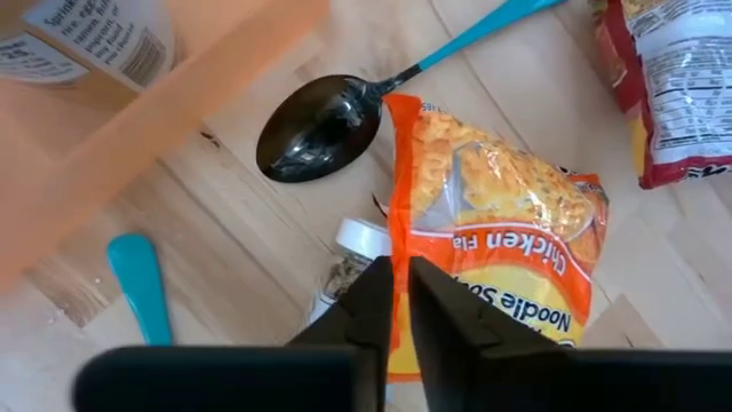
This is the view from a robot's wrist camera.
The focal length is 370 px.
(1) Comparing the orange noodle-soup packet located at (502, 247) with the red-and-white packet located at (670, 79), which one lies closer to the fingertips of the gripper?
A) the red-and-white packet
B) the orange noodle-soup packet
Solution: B
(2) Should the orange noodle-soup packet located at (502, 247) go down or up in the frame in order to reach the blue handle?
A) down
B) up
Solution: B
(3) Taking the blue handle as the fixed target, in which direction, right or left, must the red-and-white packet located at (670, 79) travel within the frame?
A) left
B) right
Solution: A
